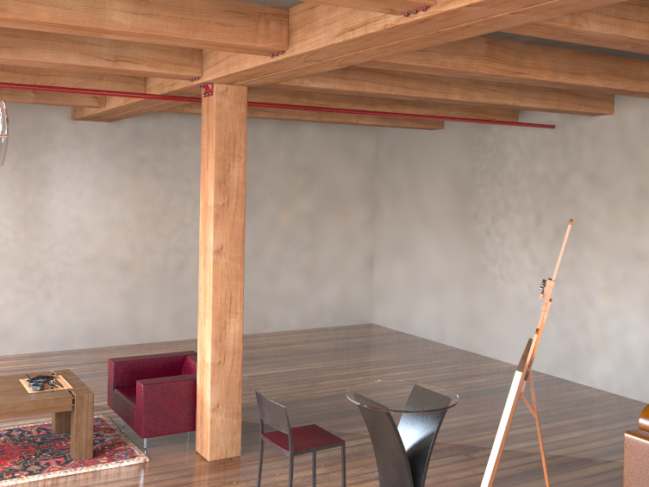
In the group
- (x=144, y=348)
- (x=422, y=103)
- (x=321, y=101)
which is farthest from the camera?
(x=144, y=348)

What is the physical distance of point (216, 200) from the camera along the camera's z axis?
244 inches

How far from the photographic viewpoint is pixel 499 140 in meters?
10.1

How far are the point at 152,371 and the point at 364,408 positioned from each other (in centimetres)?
296

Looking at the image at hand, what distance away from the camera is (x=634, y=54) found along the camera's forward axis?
20.6 ft

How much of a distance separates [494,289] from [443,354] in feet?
3.71

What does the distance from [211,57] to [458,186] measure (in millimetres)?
5759

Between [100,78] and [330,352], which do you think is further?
[330,352]

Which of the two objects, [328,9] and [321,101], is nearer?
[328,9]

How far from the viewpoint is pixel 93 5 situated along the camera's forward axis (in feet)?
13.6

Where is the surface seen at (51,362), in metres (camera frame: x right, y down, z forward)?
(-3.41, 1.48, 9.57)

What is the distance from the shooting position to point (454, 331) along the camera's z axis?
11.1 meters

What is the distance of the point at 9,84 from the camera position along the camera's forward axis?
609cm

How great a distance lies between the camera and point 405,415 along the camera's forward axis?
17.3 ft

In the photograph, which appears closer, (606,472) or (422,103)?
(606,472)

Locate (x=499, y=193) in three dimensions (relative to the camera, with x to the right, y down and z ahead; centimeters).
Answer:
(232, -67, 1018)

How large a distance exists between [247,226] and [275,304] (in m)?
1.31

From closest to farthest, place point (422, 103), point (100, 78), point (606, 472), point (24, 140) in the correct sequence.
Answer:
point (606, 472) < point (100, 78) < point (422, 103) < point (24, 140)

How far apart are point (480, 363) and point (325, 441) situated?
5.75 metres

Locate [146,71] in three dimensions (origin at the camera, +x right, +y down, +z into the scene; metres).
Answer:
(-1.39, -1.33, 5.82)

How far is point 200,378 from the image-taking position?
6.47 metres

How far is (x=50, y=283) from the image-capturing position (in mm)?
10087

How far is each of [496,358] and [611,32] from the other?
6.77 metres
